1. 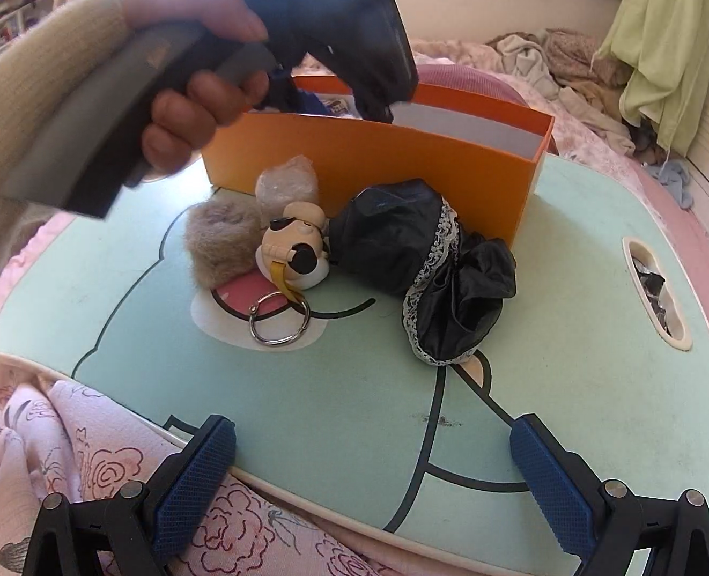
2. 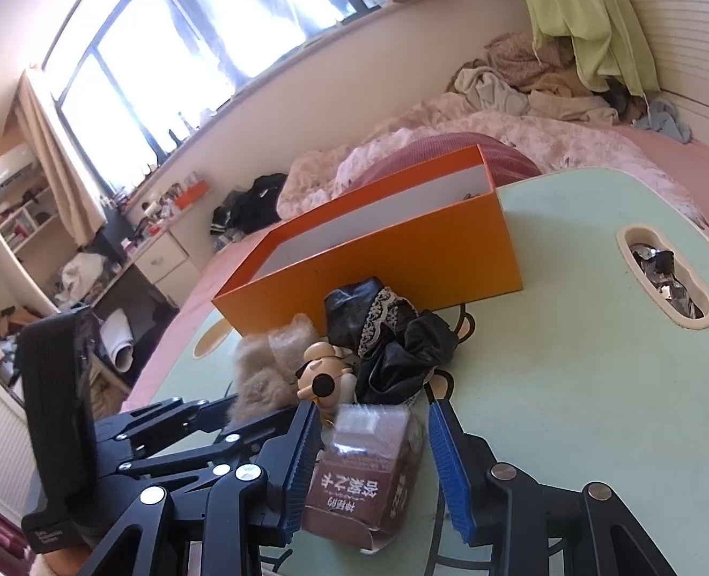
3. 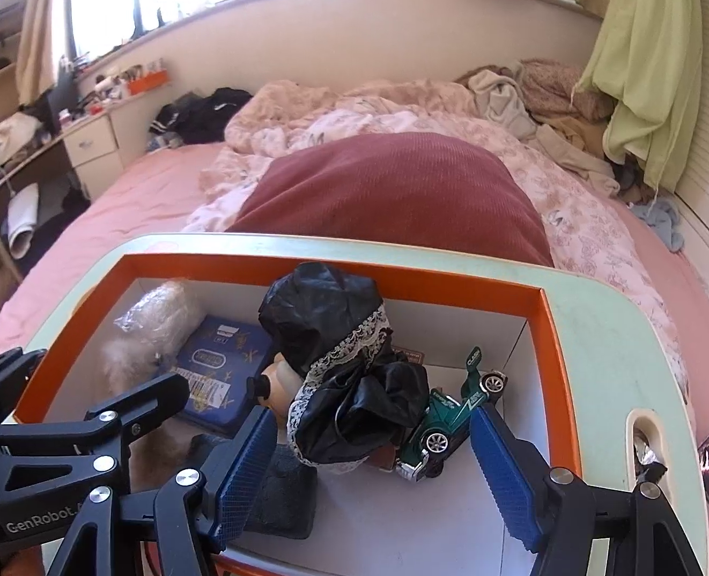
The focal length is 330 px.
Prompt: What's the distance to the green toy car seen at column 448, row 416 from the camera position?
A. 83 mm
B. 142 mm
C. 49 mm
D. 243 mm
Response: B.

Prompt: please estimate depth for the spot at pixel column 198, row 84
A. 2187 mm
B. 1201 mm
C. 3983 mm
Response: B.

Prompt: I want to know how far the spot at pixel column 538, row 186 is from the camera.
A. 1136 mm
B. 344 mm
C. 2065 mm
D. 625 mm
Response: D.

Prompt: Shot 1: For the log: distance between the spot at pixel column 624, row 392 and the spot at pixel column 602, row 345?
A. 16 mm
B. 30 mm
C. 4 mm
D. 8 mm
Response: B.

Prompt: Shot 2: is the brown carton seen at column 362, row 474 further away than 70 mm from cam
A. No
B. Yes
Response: B.

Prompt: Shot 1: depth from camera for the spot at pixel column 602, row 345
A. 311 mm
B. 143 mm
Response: B.

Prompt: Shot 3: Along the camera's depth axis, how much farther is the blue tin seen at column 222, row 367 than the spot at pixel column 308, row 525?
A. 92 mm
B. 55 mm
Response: B.

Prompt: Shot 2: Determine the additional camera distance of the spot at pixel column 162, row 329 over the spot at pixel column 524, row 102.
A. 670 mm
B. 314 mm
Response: A.

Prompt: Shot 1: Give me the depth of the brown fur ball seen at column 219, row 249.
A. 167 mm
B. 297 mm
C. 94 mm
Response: A.

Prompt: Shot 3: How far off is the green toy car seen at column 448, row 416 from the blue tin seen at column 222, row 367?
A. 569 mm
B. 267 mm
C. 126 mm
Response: C.

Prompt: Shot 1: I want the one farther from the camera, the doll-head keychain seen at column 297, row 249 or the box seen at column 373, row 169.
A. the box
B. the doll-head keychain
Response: A.

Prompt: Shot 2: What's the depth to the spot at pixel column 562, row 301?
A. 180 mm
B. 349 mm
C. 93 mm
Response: A.

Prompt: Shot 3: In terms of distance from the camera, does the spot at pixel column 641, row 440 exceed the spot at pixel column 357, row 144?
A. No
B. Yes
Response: A.

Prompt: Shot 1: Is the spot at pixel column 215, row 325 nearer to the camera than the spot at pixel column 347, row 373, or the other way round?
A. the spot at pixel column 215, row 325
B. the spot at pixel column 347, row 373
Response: B.

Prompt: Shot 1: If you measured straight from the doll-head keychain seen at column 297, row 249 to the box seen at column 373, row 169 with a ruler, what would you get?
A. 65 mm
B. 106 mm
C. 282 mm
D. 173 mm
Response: A.

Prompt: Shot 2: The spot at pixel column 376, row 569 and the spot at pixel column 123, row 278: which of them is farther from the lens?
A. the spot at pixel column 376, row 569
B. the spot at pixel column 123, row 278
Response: B.

